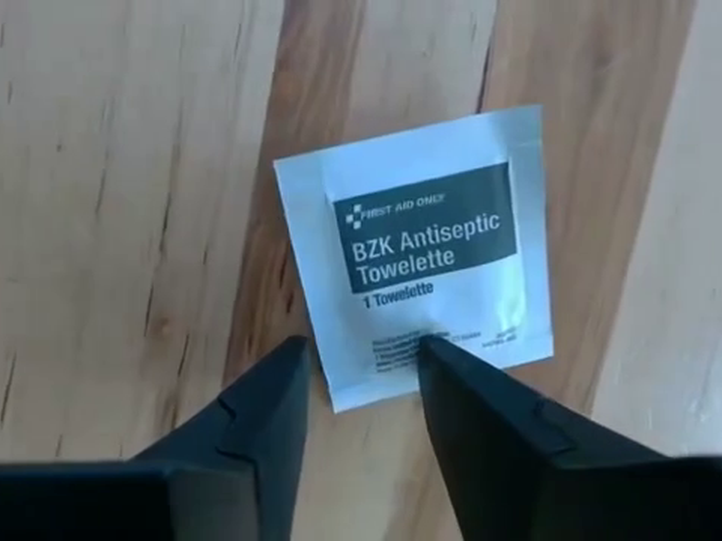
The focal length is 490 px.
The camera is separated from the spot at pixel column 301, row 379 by 87 millimeters.
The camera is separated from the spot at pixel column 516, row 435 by 66 millimeters.
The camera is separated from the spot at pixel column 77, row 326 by 84 millimeters.
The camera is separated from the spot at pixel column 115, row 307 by 85 millimeters.
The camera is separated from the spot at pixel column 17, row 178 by 77 millimeters.
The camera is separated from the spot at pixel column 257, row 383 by 78 millimeters.
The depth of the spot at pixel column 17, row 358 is 82 millimeters.
